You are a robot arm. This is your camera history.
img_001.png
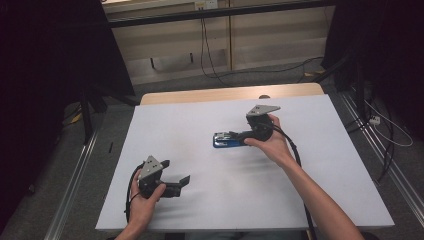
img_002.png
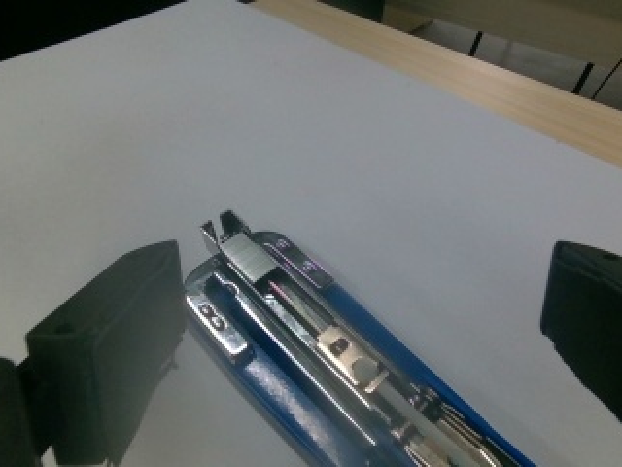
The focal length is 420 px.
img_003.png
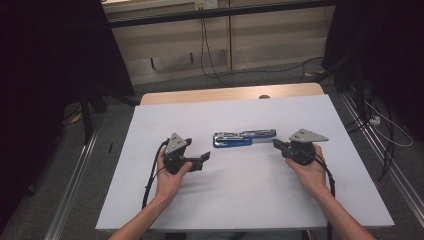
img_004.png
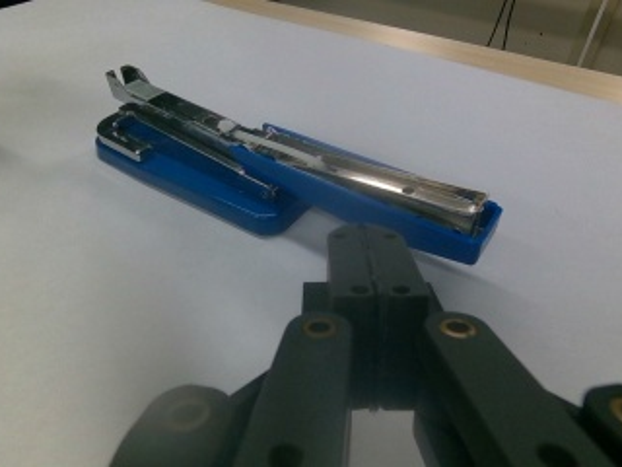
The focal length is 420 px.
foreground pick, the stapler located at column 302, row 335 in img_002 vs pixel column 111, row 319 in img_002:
pixel column 111, row 319 in img_002
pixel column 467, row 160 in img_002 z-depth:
24.8 cm
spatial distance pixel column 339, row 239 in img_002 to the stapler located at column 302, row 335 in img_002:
7.7 cm
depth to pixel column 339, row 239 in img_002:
21.2 cm
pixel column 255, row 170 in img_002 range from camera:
25.5 cm
